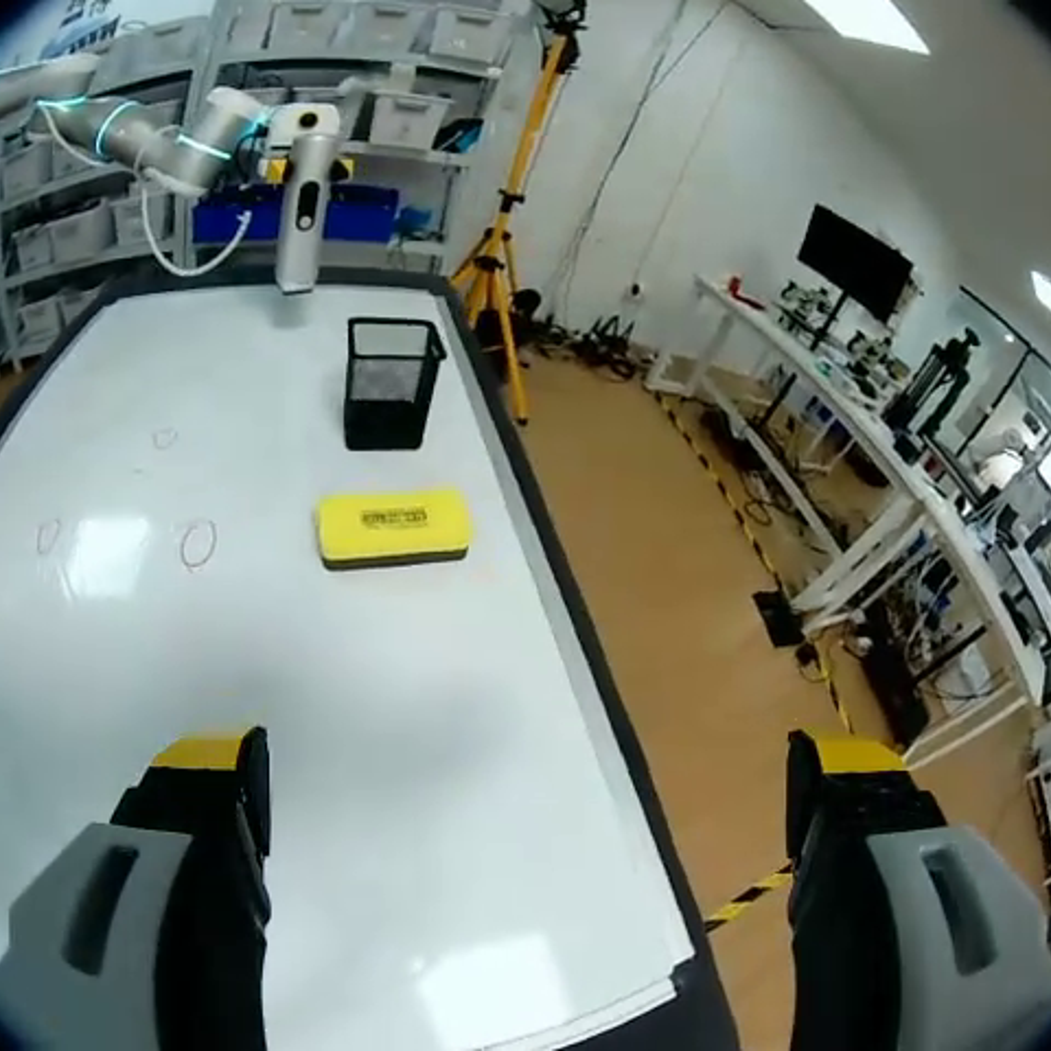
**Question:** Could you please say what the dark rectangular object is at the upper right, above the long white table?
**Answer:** A monitor

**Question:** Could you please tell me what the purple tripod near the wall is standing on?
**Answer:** The tripod is yellow, not purple; it stands on the brown floor.

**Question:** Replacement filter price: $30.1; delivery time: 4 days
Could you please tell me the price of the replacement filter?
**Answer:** The replacement filter costs $30.1.

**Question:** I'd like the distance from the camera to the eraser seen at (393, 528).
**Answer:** ~31.0 centimetres

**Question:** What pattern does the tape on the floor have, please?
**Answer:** Black and yellow diagonal stripes

